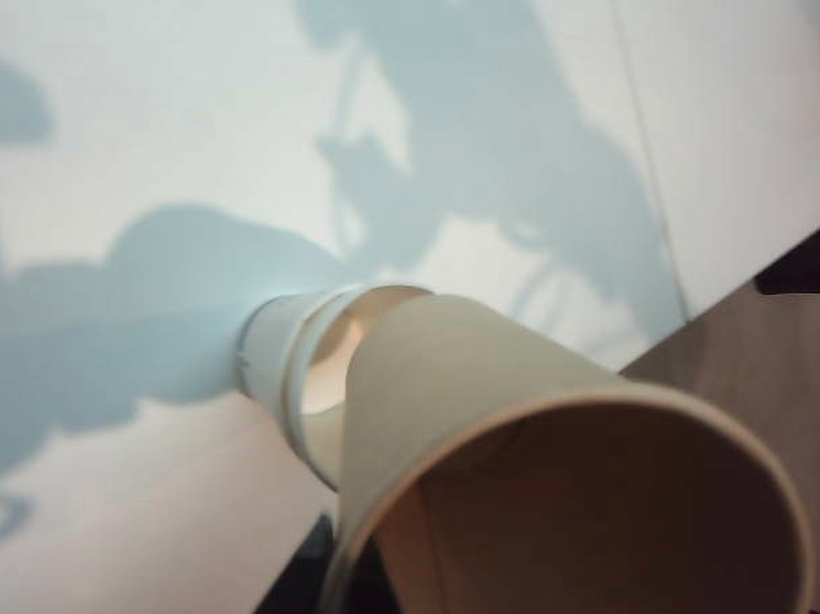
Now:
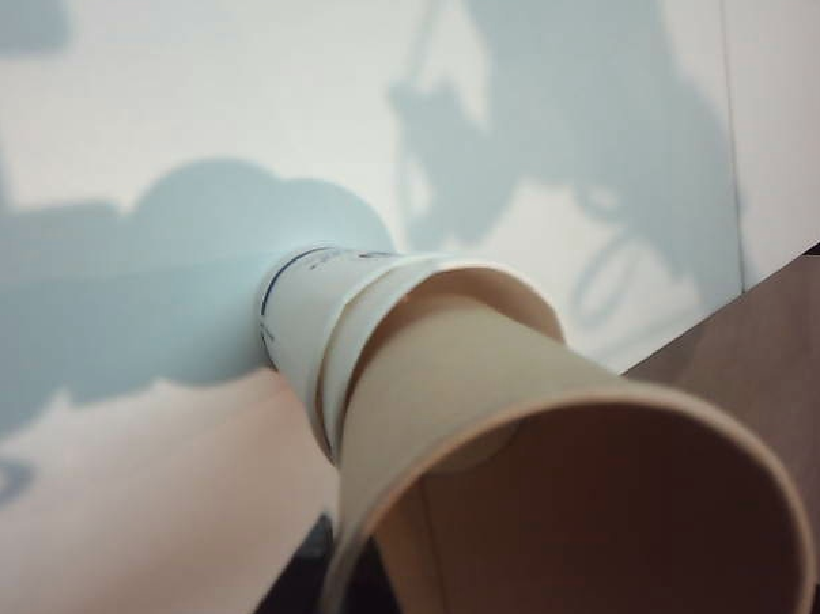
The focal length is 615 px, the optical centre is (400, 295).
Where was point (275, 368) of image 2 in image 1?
[253, 397]
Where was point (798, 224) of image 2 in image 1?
[731, 254]
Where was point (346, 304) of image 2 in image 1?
[297, 321]
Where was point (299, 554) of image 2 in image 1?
on the gripper
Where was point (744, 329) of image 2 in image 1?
[736, 370]
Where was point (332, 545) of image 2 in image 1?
on the gripper
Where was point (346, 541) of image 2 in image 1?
on the gripper
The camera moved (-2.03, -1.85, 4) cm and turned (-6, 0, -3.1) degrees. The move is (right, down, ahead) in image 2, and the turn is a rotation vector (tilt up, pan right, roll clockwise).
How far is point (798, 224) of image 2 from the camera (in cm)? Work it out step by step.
Same point in image 1: (731, 254)
Lens distortion: small
With the camera's turn undone = (731, 254) rotated by (6, 0, 3.1) degrees = (738, 207)
Parallax in x = 738 − 798 = -60 px
Pixels from centre = 738 − 400 = 338 px
Depth = (focal length × move right − pixels from centre × move ahead) / parallax = (615 × (-2.03) − 338 × 4) / (-60) = (-1248.45 − 1352) / (-60) = -2600.45 / (-60) = 43.3 cm
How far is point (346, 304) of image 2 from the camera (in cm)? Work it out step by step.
Same point in image 1: (297, 321)
Lens distortion: small
With the camera's turn undone = (297, 321) rotated by (6, 0, 3.1) degrees = (297, 251)
Parallax in y = 251 − 304 = -53 px
Pixels from centre = 251 − 295 = -44 px
Depth = (focal length × move down − pixels from centre × move ahead) / parallax = (615 × (-1.85) − (-44) × 4) / (-53) = (-1137.75 − (-176)) / (-53) = -961.75 / (-53) = 18.1 cm
